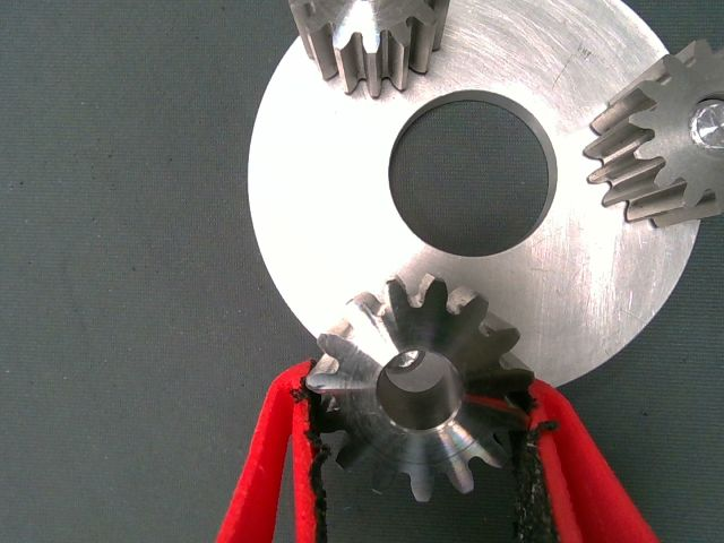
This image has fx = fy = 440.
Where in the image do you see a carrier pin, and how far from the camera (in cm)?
(407, 362), 8.9 centimetres
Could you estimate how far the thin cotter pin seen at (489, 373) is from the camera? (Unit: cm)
not in this picture
